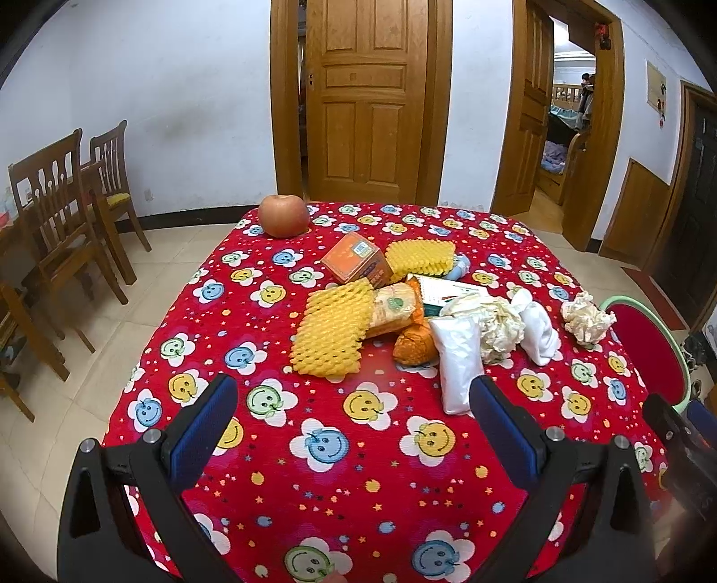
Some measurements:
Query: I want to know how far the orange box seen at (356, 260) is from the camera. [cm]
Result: 24.5 centimeters
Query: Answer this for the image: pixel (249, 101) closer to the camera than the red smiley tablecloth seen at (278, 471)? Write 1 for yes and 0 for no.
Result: 0
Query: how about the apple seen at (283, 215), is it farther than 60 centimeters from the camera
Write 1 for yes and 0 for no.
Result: 0
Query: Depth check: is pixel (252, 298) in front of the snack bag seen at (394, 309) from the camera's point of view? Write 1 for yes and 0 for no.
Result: 0
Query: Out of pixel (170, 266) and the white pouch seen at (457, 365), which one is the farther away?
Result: pixel (170, 266)
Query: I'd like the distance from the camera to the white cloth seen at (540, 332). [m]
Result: 0.196 meters
